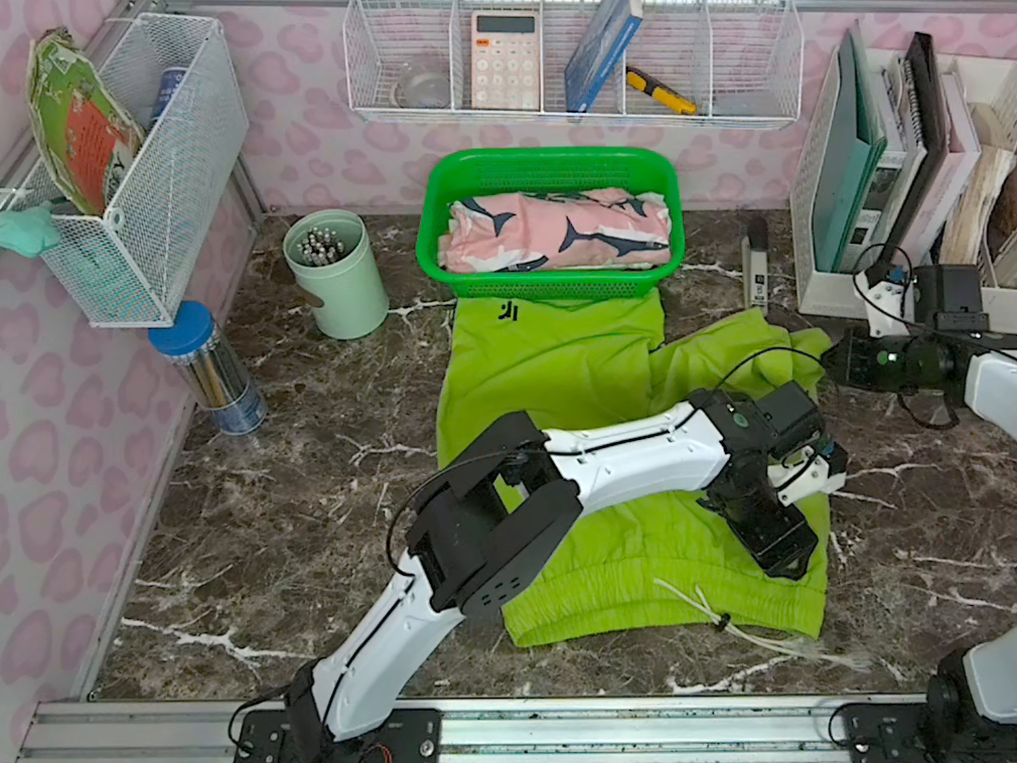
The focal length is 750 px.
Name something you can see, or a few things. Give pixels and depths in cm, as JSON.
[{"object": "pink shark print shorts", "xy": [596, 229], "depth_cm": 100.6}, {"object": "blue lid pencil jar", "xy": [215, 375], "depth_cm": 88.3}, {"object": "dark green folder", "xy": [855, 156], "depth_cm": 87.9}, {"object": "mint green cup", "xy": [332, 256], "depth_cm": 94.7}]
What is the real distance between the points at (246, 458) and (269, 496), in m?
0.07
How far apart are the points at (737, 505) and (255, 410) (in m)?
0.62
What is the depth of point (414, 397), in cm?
101.8
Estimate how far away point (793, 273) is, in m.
1.15
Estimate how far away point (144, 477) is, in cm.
97.8
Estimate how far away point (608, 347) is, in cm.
104.0
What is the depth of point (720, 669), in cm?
79.9
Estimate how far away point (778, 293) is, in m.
1.12
